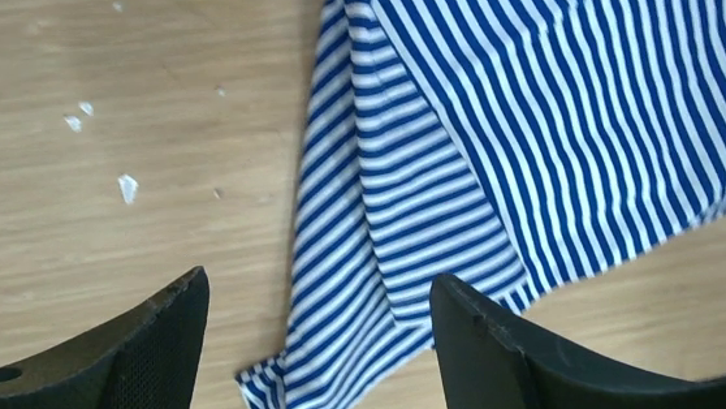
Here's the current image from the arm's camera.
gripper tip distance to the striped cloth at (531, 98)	195 millimetres
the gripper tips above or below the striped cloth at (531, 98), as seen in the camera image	below
